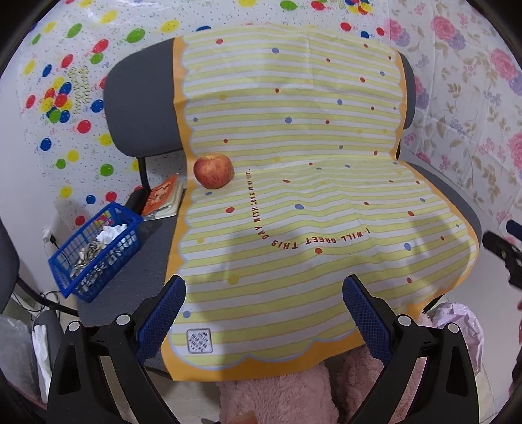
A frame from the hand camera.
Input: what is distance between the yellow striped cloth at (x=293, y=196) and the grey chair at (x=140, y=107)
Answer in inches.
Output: Looks like 14.8 inches.
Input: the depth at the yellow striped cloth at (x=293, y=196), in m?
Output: It's roughly 0.342 meters from the lens.
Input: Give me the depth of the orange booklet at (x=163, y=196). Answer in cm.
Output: It's 35.7 centimeters away.
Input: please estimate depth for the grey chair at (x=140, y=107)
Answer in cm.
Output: 32.1 centimeters or so.
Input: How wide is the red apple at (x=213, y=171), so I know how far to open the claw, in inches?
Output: I'd estimate 3.1 inches.
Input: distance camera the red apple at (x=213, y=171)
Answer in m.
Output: Close to 0.368 meters.
